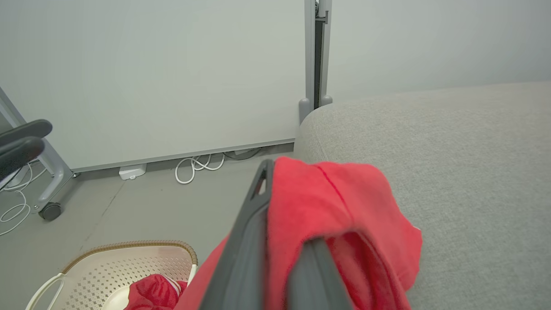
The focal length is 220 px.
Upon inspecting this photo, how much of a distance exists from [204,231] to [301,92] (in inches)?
21.67

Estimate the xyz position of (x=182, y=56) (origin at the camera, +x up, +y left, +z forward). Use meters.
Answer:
(0.295, 0.279, 0.655)

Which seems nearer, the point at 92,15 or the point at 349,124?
the point at 349,124

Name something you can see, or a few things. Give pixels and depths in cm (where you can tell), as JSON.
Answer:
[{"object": "basket", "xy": [124, 244], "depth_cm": 47.3}, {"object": "seat", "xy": [479, 174], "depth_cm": 26.1}, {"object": "cloth", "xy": [353, 207]}, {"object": "power strip", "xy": [131, 171], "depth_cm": 89.3}, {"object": "striped white cuff", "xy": [173, 283], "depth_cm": 49.1}, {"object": "caster wheel", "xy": [50, 211], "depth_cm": 74.5}]

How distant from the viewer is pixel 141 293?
1.379ft

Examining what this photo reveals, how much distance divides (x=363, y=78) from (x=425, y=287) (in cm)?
70.4

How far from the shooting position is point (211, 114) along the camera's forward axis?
0.781 meters

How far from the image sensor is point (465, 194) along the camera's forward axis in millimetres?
244

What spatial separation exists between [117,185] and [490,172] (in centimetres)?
109.0

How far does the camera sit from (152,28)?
0.604m

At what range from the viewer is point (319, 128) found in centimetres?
43.5

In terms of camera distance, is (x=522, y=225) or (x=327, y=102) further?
(x=327, y=102)

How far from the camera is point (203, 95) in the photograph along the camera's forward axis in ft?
2.413

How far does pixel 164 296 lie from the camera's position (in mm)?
451

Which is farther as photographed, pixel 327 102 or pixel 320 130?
pixel 327 102

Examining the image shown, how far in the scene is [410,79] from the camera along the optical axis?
2.531ft

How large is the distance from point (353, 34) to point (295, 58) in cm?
18.7

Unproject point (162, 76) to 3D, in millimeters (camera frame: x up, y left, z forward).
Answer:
(244, 352, 685)
